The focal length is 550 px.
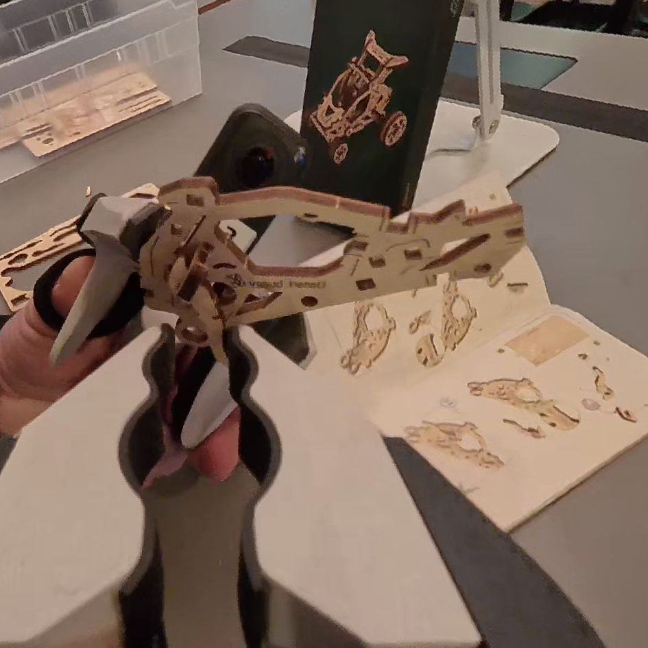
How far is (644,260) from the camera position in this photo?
15.89 inches

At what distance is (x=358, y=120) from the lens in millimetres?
390

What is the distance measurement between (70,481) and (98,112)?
1.974 ft

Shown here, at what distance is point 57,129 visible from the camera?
0.564 m

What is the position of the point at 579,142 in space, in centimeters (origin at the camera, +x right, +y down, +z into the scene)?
(18.9, -14.0, 51.5)

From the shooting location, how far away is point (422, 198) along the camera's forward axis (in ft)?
1.510

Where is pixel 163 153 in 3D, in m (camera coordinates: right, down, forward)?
(-0.168, -0.170, 0.552)

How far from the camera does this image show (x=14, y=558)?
62 mm

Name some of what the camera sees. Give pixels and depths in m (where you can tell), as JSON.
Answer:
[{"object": "clear plastic bin", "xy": [79, 66]}, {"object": "dark product box", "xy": [375, 60], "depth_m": 0.369}, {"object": "leaflet", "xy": [543, 402], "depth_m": 0.317}]

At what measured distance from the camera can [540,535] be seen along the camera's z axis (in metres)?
0.267

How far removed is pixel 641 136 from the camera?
514mm

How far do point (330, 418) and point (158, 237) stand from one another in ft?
0.224

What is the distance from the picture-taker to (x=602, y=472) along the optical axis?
0.954ft
